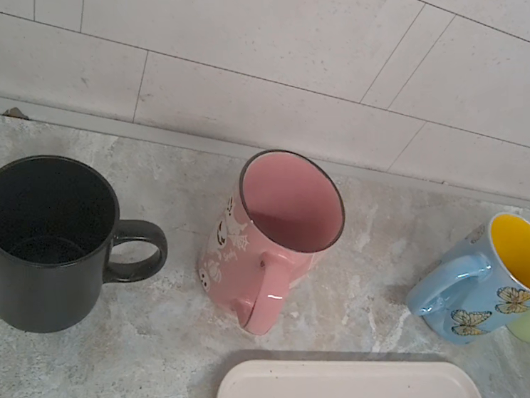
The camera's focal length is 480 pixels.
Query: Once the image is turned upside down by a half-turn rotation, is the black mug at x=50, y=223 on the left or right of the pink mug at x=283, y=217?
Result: right
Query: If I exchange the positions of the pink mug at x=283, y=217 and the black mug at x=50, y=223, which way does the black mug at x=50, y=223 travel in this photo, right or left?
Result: right
